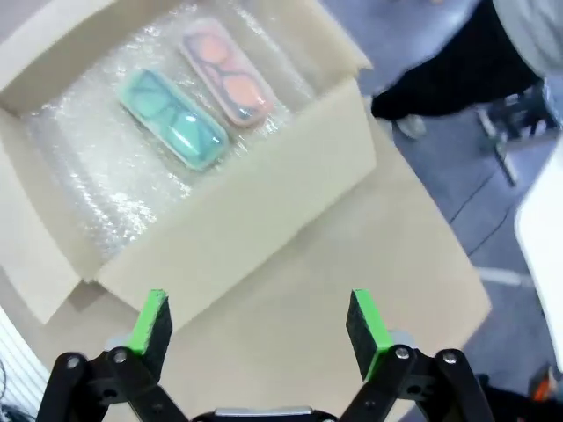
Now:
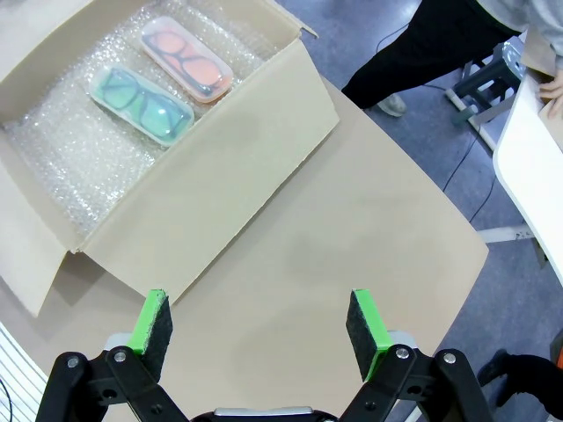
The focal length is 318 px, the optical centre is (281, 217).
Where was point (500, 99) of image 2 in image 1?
[530, 131]
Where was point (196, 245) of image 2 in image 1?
[213, 283]
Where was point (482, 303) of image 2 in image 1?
hidden
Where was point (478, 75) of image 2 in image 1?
[514, 104]
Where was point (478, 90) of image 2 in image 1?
[512, 117]
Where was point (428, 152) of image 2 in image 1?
[450, 173]
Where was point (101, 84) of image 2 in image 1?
[130, 86]
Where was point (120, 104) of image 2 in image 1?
[149, 112]
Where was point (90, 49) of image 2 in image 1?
[123, 42]
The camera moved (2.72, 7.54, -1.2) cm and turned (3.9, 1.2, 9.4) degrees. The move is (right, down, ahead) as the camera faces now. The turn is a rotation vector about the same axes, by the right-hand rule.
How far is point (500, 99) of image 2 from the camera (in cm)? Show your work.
Same point in image 1: (530, 131)
Lens distortion: too large to triangulate
Depth by eye ≈ 163.9 cm
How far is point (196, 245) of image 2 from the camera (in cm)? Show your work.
Same point in image 1: (213, 283)
Lens distortion: small
With the camera's turn undone = (213, 283) rotated by (-3.9, -1.2, -9.4) degrees = (219, 317)
Parallax in y = 317 − 245 = 72 px
Pixels from centre = 317 − 217 = 100 px
Depth = (focal length × move down − pixels from centre × move ahead) / parallax = (318 × 7.54 − 100 × (-1.2)) / 72 = (2397.72 − (-120)) / 72 = 2517.72 / 72 = 35.0 cm
